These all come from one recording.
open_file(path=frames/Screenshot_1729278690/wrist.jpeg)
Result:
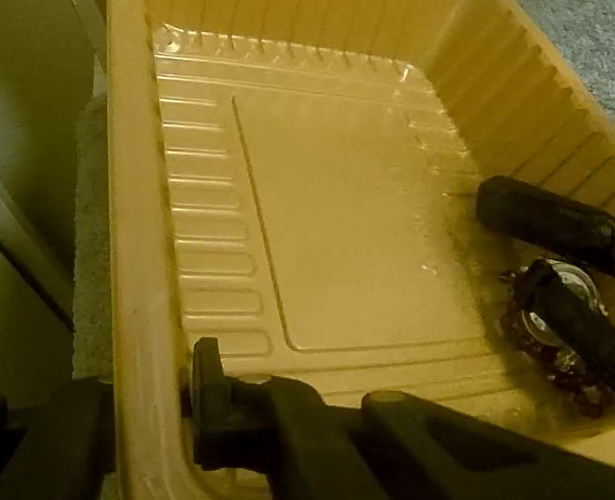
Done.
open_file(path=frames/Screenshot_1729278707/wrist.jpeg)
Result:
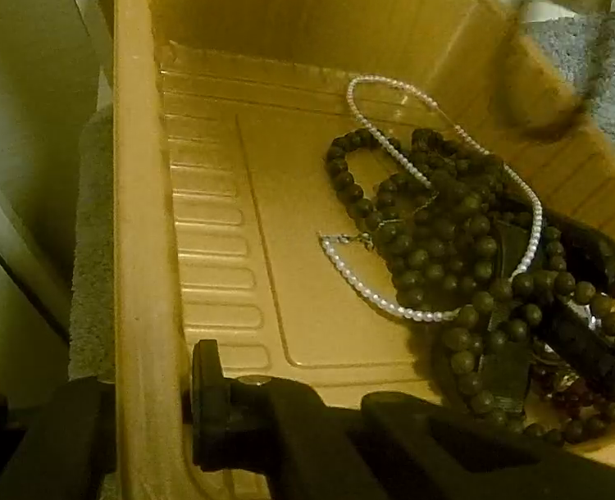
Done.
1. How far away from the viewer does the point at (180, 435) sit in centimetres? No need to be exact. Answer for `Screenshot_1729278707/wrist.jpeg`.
11 cm
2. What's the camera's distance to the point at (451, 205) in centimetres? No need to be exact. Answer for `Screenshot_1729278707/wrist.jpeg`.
24 cm
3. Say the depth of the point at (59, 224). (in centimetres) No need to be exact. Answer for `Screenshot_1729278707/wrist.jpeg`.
53 cm
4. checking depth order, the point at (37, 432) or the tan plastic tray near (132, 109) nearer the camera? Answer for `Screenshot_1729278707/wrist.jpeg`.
the point at (37, 432)
